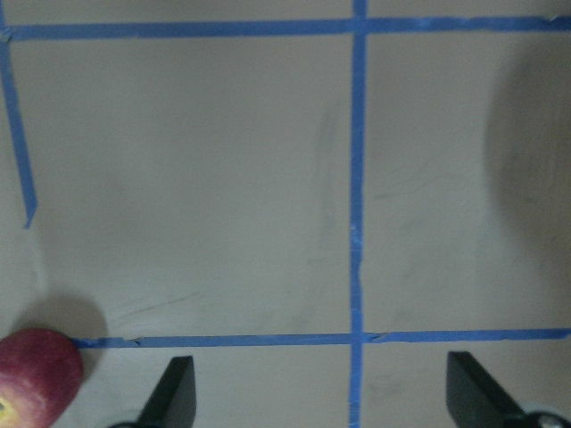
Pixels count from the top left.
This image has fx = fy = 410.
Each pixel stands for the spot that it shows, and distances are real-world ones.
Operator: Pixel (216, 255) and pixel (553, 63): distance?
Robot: 27.4 centimeters
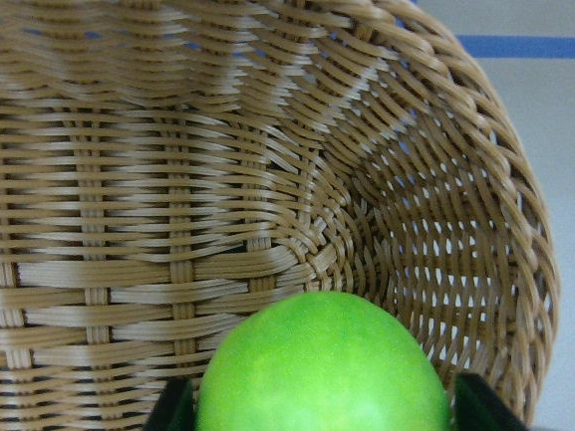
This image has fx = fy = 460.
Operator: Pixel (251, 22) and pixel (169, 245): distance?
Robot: 9.2 centimeters
